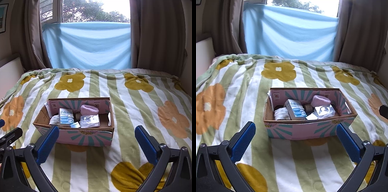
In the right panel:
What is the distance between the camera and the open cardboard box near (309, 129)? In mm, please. around 279 mm
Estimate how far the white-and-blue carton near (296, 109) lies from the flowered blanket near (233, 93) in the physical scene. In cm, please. around 31.8 cm
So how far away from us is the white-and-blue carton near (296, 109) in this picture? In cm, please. around 35.5 cm
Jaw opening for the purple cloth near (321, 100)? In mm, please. around 45 mm
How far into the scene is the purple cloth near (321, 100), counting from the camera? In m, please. around 0.380 m
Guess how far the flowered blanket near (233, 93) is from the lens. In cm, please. around 40.2 cm
